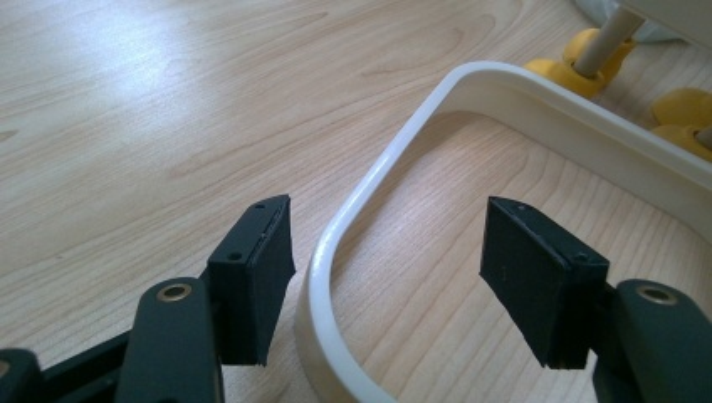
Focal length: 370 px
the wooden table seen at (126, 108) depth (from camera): 162 millimeters
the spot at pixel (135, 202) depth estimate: 139 millimeters
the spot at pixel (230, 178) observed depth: 153 millimeters
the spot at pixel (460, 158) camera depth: 185 millimeters
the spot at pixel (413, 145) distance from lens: 184 millimeters
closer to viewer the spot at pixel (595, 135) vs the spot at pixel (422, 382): the spot at pixel (422, 382)
